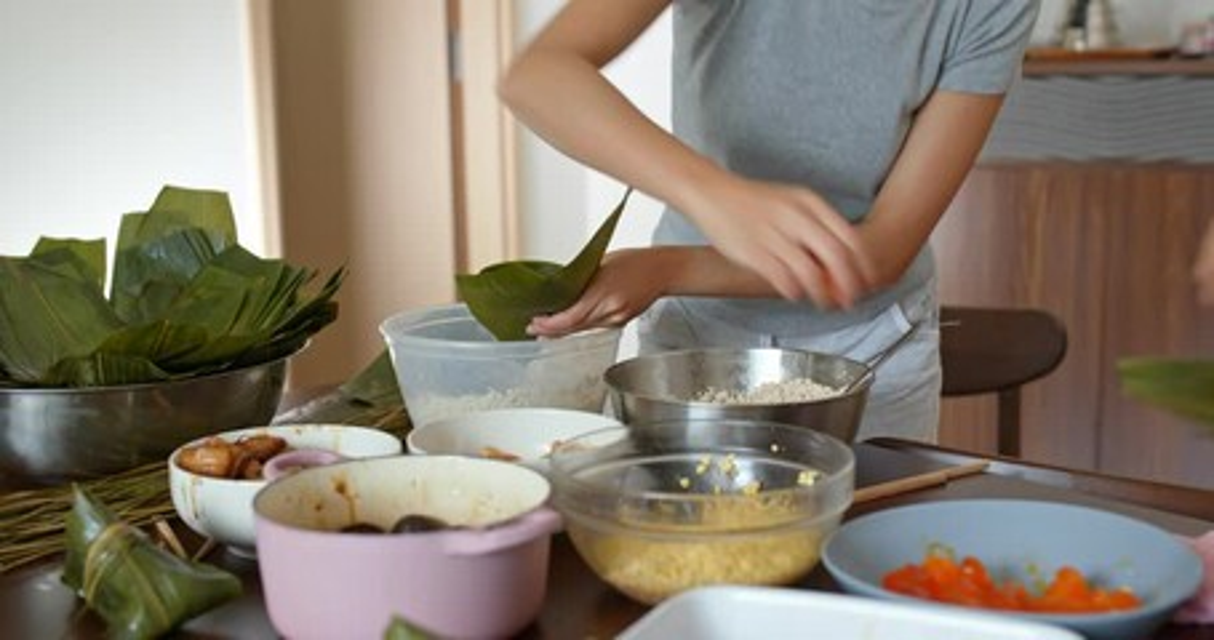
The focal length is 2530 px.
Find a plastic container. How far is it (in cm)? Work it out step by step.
Position in the image: (492, 366)
Edges: (393, 358), (601, 374)
Apparent size = √((601 - 393)² + (374 - 358)²) = 209 px
True size ≈ 18.3 cm
Distance = focal length · true size / apparent size = 2530 · 18.3 / 209 = 221.5 cm
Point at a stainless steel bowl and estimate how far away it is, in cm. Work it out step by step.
Position in the image: (740, 374)
Edges: (607, 382), (868, 390)
Apparent size = √((868 - 607)² + (390 - 382)²) = 261 px
True size ≈ 23.2 cm
Distance = focal length · true size / apparent size = 2530 · 23.2 / 261 = 224.9 cm
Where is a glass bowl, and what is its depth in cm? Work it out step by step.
Position in the image: (700, 502)
Edges: (558, 508), (849, 497)
Apparent size = √((849 - 558)² + (508 - 497)²) = 291 px
True size ≈ 21.1 cm
Distance = focal length · true size / apparent size = 2530 · 21.1 / 291 = 183.4 cm
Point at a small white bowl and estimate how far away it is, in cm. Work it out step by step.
Position in the image: (236, 497)
Edges: (177, 513), (382, 430)
Apparent size = √((382 - 177)² + (513 - 430)²) = 221 px
True size ≈ 17.0 cm
Distance = focal length · true size / apparent size = 2530 · 17.0 / 221 = 194.6 cm
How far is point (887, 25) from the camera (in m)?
2.47
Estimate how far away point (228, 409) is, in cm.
222.0
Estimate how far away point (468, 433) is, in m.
2.08
